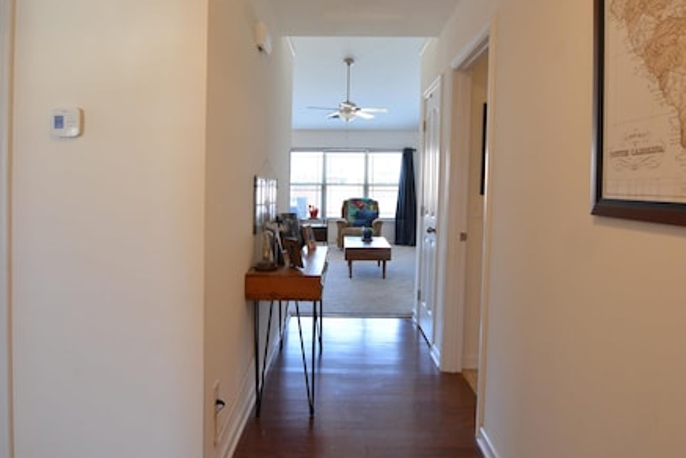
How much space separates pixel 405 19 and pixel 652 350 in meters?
2.49

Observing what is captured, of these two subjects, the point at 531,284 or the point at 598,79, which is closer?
the point at 598,79

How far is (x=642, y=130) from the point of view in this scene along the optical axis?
3.08ft

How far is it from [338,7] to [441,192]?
1493 mm

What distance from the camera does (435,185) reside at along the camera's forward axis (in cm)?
315

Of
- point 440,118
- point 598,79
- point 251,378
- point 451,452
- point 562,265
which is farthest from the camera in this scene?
point 440,118

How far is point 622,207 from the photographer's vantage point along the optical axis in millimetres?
1011

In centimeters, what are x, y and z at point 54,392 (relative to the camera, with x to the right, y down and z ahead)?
(-112, 62, 155)

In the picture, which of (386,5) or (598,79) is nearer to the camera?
(598,79)

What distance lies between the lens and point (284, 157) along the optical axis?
348 cm

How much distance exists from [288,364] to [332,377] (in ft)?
1.26

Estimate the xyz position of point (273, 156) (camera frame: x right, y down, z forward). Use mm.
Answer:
(-526, -569, 2937)

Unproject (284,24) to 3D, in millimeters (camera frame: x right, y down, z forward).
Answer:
(-434, -1542, 2811)

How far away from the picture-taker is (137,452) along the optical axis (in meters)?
1.57

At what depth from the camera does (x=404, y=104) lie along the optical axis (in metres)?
6.84

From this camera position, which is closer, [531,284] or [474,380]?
[531,284]

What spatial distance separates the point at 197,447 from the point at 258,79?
187cm

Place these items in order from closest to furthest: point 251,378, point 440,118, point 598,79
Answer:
point 598,79, point 251,378, point 440,118

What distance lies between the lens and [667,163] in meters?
0.88

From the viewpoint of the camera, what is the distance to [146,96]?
1431 millimetres

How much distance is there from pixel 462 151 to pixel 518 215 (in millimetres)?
1153

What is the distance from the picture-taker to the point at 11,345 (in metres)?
1.53

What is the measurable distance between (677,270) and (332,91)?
5863 millimetres
